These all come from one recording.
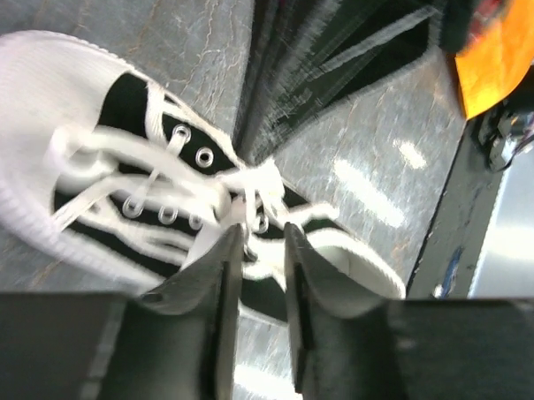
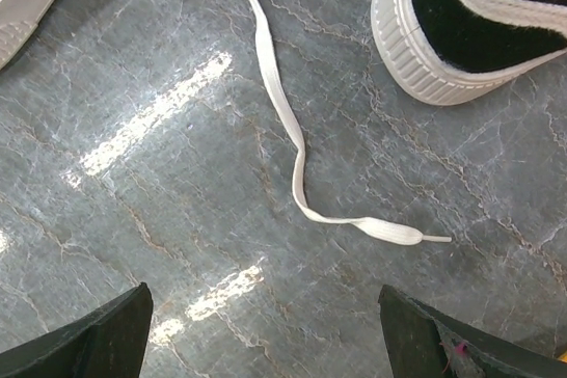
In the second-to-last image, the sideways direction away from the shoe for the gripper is right.
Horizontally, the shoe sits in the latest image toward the right.
